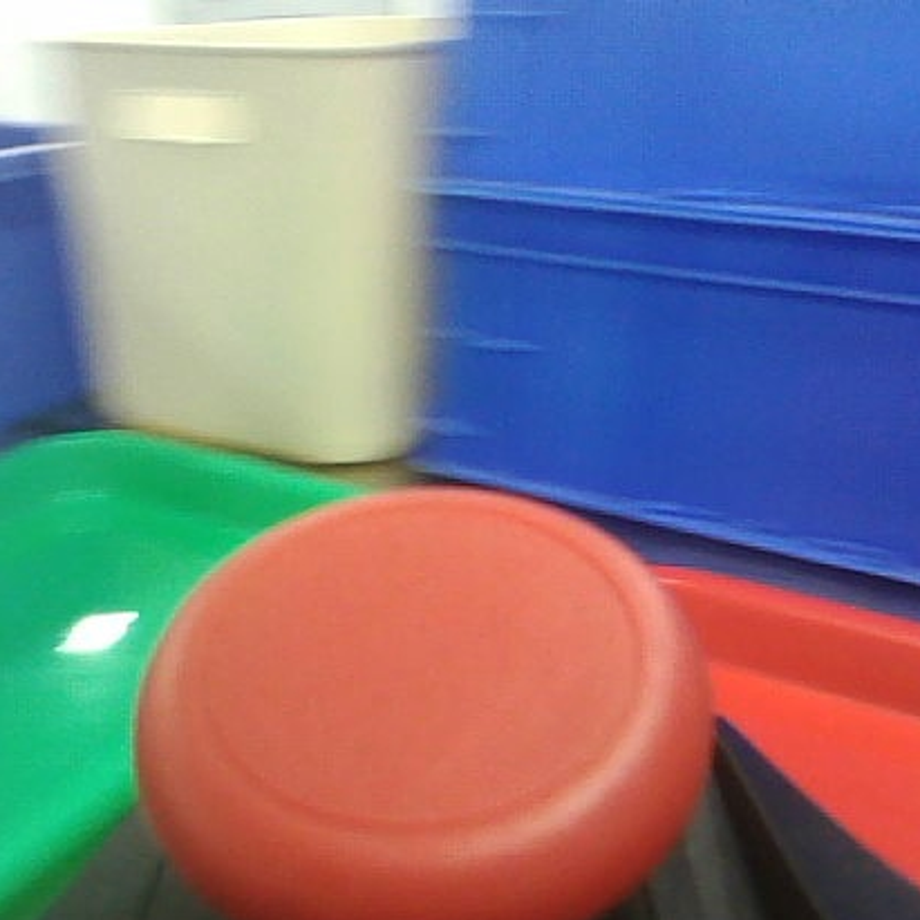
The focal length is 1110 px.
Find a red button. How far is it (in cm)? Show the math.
Pixel: (428, 728)
Edges: (139, 727), (710, 727)
Size in pixels = 710 − 139 = 571 px
Actual size ≈ 3.9 cm
Depth = focal length × actual size ÷ size in pixels = 1110 × 3.9 ÷ 571 = 7.6 cm
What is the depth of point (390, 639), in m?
0.08
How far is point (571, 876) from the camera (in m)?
0.07
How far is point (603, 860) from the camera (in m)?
0.07
